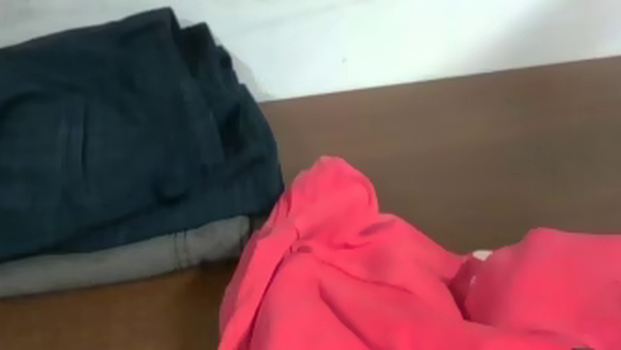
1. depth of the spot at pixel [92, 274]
It's 0.379 metres away.
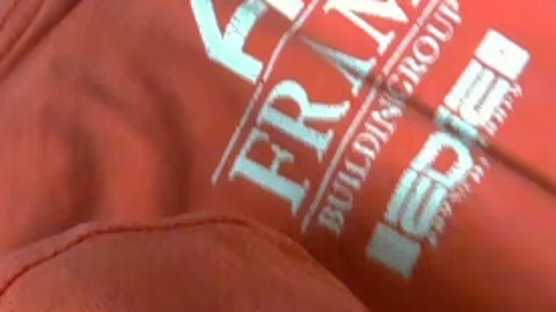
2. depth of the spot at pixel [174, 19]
It's 0.208 metres away.
